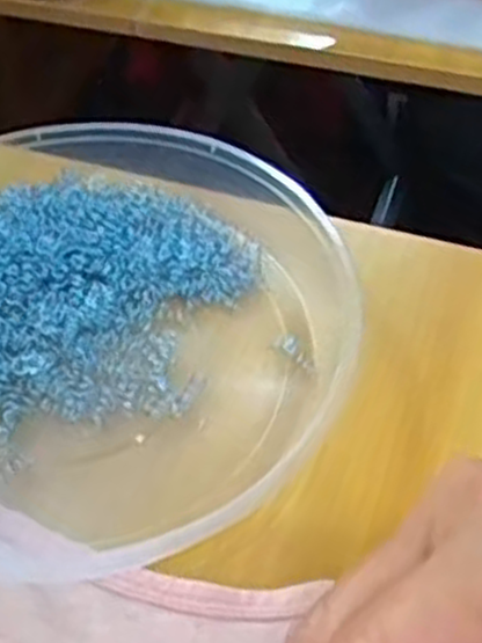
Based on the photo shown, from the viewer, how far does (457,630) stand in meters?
0.174

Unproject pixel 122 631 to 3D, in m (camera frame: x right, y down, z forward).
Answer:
(-0.041, 0.105, 0.313)

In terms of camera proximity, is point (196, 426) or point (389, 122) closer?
point (196, 426)

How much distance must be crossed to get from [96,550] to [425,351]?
0.162m

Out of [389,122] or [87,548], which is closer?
[87,548]

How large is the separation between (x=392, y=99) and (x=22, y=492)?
1.318ft

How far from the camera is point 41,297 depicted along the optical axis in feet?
1.277

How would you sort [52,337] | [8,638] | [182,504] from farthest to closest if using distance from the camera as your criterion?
1. [52,337]
2. [182,504]
3. [8,638]

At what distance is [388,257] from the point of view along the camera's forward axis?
1.391ft

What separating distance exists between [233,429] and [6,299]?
11.4 cm

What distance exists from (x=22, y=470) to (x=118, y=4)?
1.371 feet

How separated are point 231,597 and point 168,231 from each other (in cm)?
17.3

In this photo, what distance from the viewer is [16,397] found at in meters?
0.362

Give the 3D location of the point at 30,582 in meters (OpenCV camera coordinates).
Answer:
(-0.075, 0.092, 0.321)

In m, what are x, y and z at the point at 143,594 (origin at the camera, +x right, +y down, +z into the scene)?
(-0.035, 0.095, 0.321)

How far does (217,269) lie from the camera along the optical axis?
1.339ft

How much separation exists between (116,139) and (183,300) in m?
0.095

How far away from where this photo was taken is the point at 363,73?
24.06 inches

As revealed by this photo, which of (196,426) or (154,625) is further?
(196,426)

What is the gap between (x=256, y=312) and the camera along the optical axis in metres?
0.402

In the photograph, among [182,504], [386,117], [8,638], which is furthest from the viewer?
[386,117]

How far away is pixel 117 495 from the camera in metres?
0.344

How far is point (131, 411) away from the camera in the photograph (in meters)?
0.362
